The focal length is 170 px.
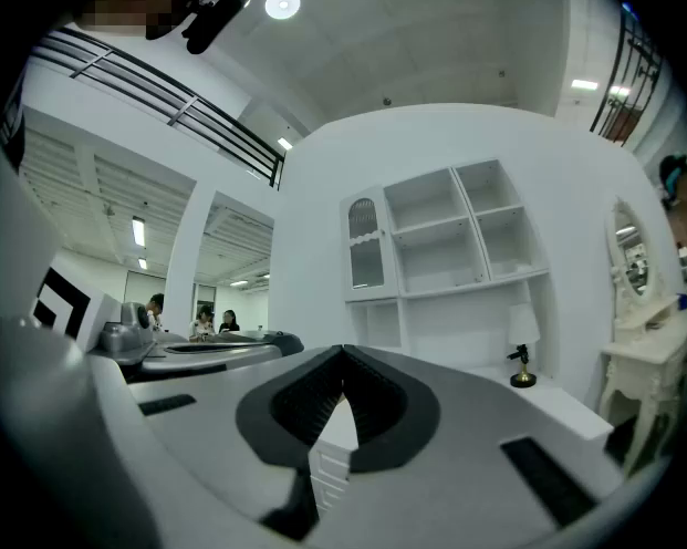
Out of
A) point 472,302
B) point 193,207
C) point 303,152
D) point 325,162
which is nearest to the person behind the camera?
point 472,302

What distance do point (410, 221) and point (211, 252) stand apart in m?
3.939

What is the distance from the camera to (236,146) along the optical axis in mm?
1779

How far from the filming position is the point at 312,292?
136.2cm

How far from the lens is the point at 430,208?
0.944 metres

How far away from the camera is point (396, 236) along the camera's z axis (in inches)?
32.57

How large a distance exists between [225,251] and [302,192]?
255.6 cm

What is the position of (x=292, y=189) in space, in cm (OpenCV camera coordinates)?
(-63.8, -105.8, 190.1)

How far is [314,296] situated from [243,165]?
84.07 inches

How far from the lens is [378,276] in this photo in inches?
31.64

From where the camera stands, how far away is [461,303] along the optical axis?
786mm

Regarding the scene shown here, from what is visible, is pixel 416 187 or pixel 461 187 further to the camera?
pixel 416 187

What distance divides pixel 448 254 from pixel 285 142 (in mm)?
4356

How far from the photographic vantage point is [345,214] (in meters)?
0.984

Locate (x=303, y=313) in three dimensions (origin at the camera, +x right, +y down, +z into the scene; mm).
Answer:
(-335, 333, 1375)

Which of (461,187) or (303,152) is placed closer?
(461,187)

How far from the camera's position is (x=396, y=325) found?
3.081 ft

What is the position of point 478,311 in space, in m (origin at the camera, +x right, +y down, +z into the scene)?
(0.705, 0.200, 0.732)

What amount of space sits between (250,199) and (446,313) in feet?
7.081

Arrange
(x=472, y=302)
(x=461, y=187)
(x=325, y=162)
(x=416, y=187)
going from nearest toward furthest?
(x=461, y=187), (x=472, y=302), (x=416, y=187), (x=325, y=162)

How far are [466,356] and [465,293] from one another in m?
0.335

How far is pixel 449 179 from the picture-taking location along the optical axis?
0.760 meters

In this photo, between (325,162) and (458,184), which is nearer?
(458,184)
